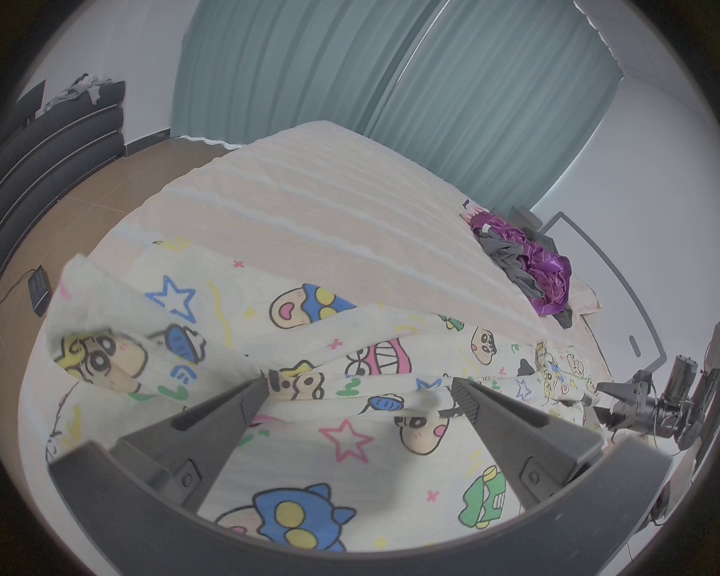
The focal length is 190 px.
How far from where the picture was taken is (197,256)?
113 mm

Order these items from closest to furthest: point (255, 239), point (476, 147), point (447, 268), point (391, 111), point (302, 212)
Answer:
1. point (255, 239)
2. point (302, 212)
3. point (447, 268)
4. point (391, 111)
5. point (476, 147)

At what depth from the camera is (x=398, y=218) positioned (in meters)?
0.293

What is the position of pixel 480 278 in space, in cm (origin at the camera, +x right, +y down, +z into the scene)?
(20.3, -1.7, 29.5)

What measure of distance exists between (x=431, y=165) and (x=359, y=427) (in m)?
1.693

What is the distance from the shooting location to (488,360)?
160 millimetres

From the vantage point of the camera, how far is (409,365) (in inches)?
4.80

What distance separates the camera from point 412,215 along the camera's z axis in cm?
33.1

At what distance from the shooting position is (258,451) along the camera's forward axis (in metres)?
0.061

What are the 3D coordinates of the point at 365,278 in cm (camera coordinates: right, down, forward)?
(0.5, -0.9, 17.3)

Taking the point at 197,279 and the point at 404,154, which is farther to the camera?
the point at 404,154

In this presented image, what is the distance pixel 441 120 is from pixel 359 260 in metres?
1.537

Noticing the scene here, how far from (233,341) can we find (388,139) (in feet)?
5.051

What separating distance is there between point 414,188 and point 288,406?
1.828 ft

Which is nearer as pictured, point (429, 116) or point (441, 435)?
point (441, 435)

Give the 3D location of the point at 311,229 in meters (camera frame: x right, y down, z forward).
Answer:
(-0.048, -0.058, 0.185)

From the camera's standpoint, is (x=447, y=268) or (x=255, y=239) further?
(x=447, y=268)

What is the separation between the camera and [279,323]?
0.354ft

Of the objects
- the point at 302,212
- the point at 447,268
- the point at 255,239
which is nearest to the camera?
the point at 255,239

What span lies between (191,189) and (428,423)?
0.288m

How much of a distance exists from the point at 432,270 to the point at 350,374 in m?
0.175

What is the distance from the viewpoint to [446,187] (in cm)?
85.4

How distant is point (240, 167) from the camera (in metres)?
0.212
